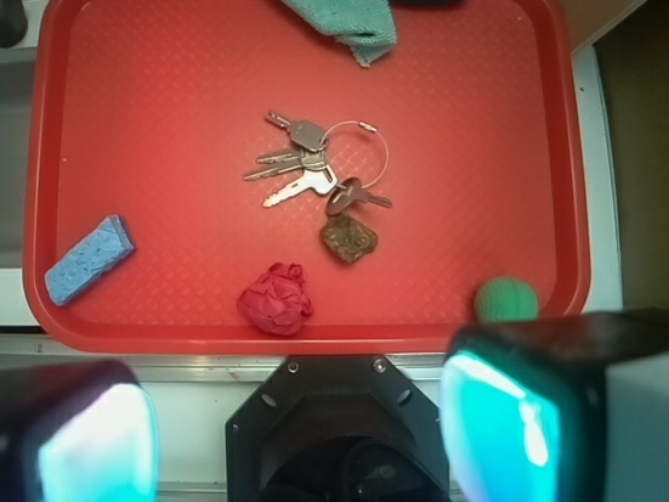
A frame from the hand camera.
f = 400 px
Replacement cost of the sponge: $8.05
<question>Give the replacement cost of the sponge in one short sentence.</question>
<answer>The sponge costs $8.05 to replace.</answer>
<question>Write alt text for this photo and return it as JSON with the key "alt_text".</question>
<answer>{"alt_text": "View from above of a red tray holding a bunch of keys, a blue sponge, a crumpled red ball, a brown stone-like lump, a green ball and a teal cloth, with a gripper at the bottom edge."}</answer>
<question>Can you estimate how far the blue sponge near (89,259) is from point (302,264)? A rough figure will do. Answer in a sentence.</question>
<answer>The 3D distance between point (302,264) and the blue sponge near (89,259) comes to 6 inches.</answer>
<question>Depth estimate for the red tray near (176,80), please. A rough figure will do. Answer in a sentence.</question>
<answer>In this image, the depth of the red tray near (176,80) is roughly 12 inches.</answer>
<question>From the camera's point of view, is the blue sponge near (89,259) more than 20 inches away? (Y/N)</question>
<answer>N</answer>
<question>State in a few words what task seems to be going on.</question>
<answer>Picking small objects from a tray</answer>
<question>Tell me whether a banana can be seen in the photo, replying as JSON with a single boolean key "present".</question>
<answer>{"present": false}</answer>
